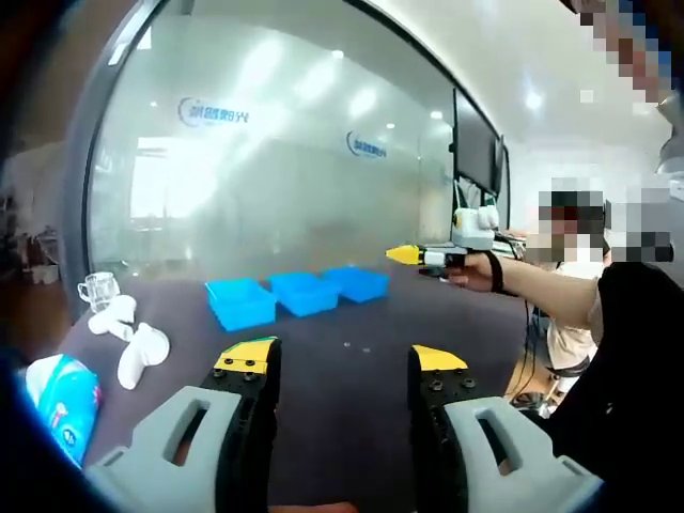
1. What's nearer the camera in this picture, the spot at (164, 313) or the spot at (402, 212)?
the spot at (164, 313)
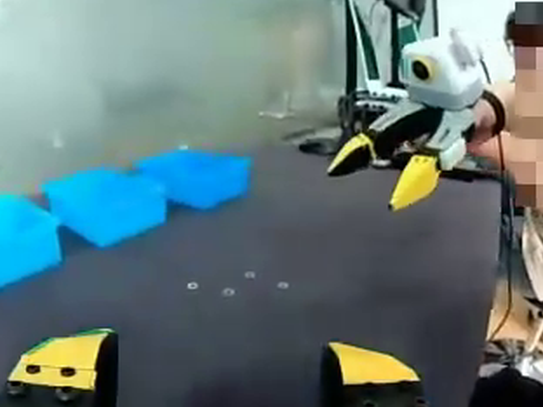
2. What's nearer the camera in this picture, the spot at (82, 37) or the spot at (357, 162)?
the spot at (357, 162)
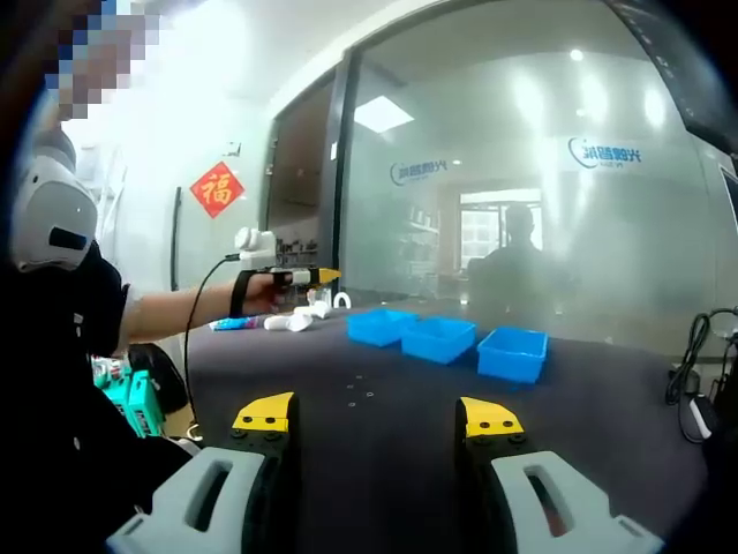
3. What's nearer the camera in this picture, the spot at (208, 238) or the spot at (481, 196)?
the spot at (481, 196)
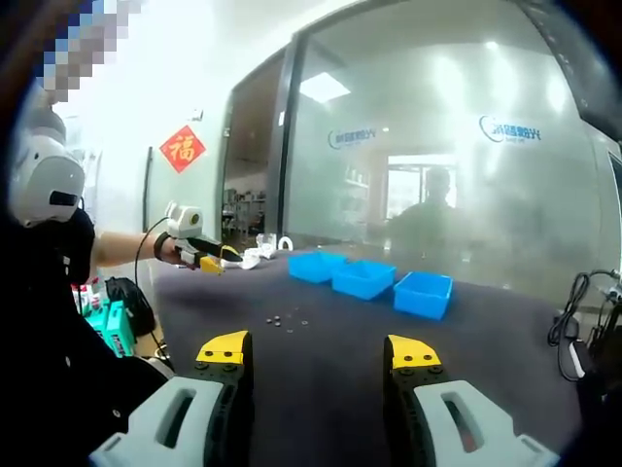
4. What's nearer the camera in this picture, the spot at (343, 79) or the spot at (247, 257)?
the spot at (247, 257)
